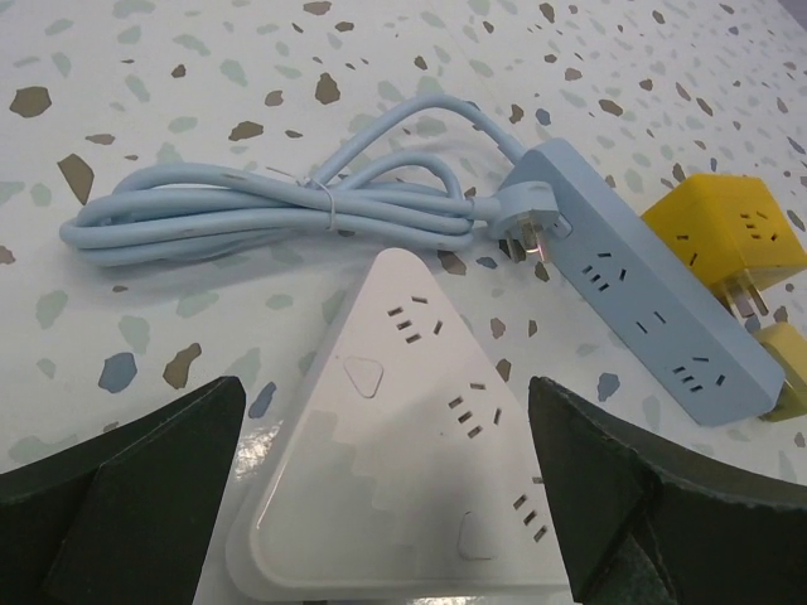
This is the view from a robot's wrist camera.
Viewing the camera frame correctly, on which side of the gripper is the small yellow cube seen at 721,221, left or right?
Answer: right
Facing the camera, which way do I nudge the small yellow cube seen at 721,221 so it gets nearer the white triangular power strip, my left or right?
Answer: right
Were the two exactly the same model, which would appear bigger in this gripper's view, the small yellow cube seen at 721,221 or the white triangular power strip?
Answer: the white triangular power strip
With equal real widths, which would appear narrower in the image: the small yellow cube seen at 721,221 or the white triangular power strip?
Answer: the small yellow cube
